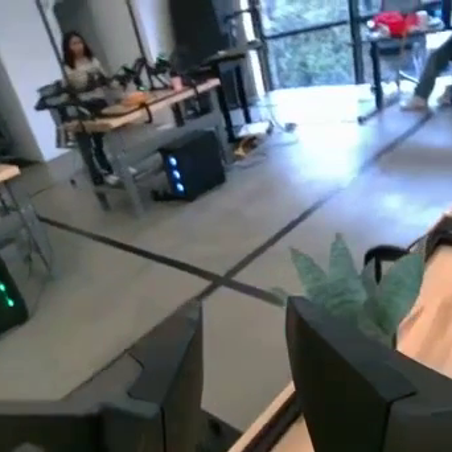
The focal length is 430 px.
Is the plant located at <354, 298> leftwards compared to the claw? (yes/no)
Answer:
No
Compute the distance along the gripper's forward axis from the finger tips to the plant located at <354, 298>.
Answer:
348 mm
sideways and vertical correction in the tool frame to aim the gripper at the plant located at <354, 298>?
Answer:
165 mm to the right / 174 mm down
